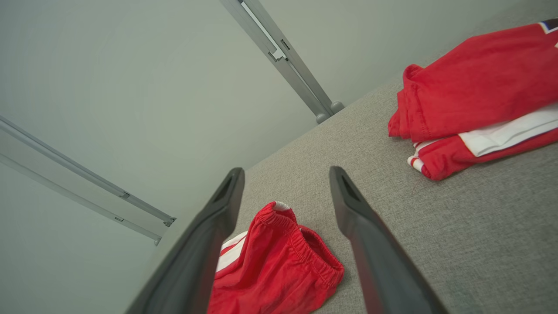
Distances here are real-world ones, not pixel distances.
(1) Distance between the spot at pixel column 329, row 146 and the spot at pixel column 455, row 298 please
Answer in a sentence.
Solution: Going straight from the spot at pixel column 329, row 146 to the spot at pixel column 455, row 298 covers 23.6 centimetres.
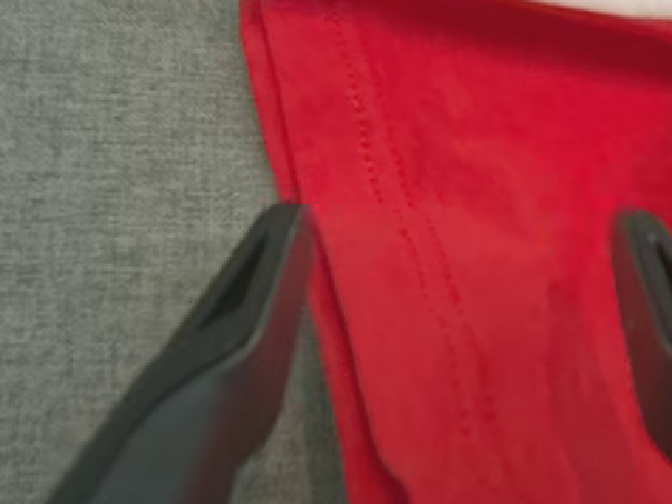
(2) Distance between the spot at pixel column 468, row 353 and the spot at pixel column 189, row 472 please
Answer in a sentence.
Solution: Going straight from the spot at pixel column 468, row 353 to the spot at pixel column 189, row 472 covers 5.6 centimetres.
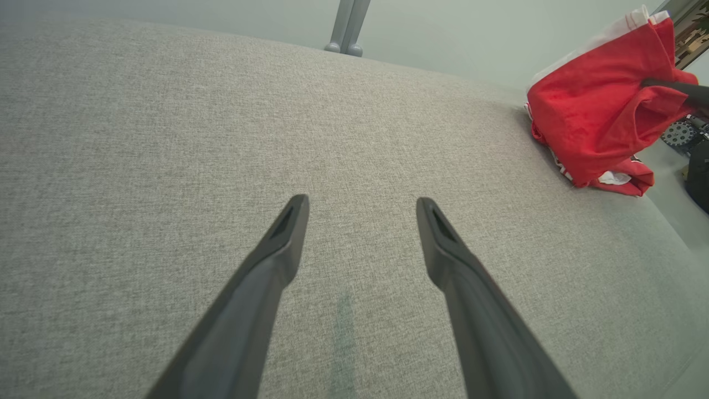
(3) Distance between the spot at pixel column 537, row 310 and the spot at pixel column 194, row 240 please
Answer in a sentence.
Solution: Going straight from the spot at pixel column 537, row 310 to the spot at pixel column 194, row 240 covers 24.1 centimetres.
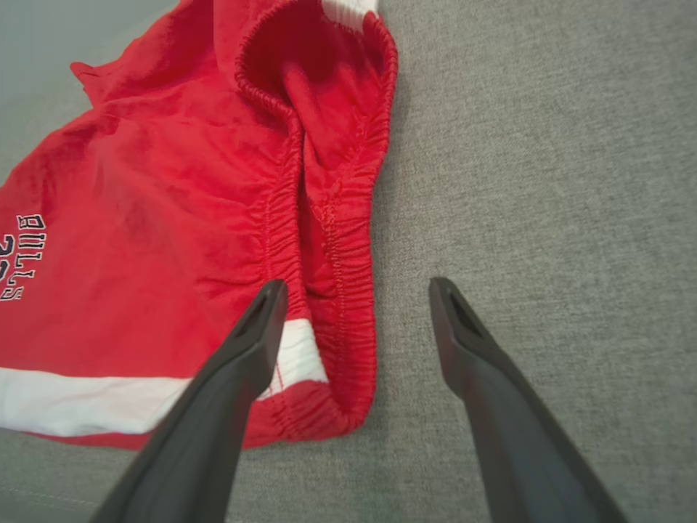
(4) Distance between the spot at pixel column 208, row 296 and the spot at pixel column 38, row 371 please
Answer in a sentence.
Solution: Going straight from the spot at pixel column 208, row 296 to the spot at pixel column 38, row 371 covers 11.5 centimetres.
